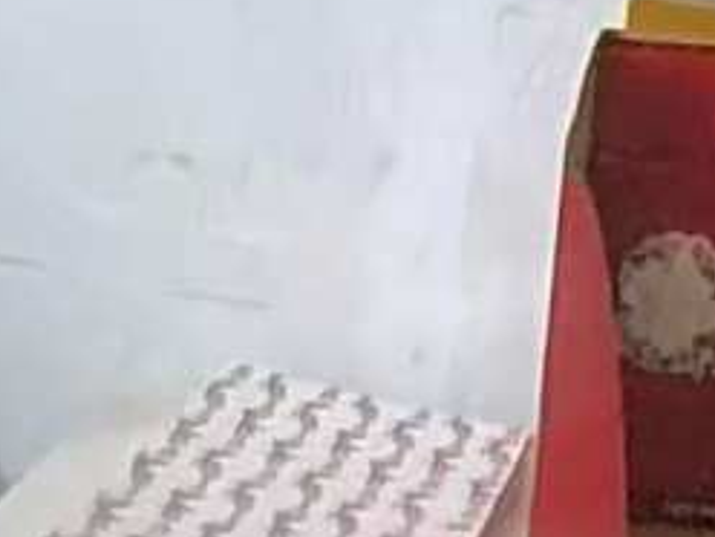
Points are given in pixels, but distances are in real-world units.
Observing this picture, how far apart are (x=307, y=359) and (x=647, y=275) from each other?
24.1 centimetres

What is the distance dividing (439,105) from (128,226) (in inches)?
7.90

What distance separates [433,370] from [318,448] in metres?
0.108

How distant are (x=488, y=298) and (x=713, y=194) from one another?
151 mm

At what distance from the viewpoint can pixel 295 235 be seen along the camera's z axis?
0.945 meters

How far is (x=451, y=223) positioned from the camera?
2.986ft

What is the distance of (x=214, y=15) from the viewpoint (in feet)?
3.040

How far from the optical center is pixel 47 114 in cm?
97.7

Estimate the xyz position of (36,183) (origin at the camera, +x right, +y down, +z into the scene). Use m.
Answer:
(-0.184, -0.049, 0.989)

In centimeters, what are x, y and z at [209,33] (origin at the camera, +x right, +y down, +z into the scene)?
(-8.0, -12.9, 93.0)

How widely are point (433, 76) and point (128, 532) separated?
0.291 meters

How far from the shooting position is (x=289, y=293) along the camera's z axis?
954 millimetres

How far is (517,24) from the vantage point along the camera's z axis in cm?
85.9

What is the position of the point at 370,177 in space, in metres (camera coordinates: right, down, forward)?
(0.008, -0.050, 0.924)

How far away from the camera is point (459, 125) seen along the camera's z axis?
0.894m

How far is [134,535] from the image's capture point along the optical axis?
770mm

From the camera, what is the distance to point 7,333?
39.88 inches
